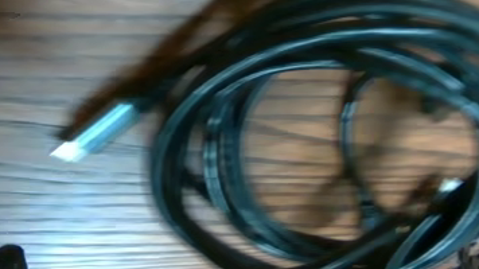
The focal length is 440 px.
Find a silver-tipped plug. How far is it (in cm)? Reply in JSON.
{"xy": [117, 117], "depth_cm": 13.7}
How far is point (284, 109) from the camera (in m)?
0.161
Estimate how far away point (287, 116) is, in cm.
16.3
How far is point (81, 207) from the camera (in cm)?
15.2
